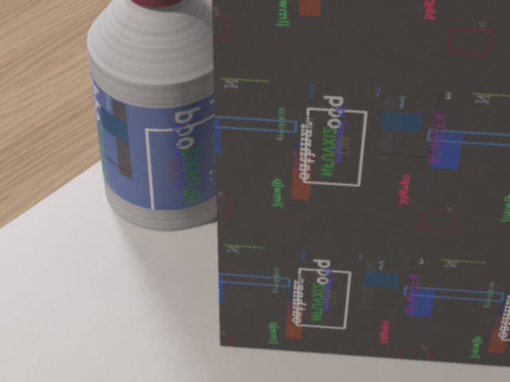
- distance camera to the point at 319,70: 40.3 cm
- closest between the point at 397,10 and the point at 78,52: the point at 397,10
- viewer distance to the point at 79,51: 188.4 cm
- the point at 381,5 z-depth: 38.2 cm
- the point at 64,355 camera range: 51.6 cm
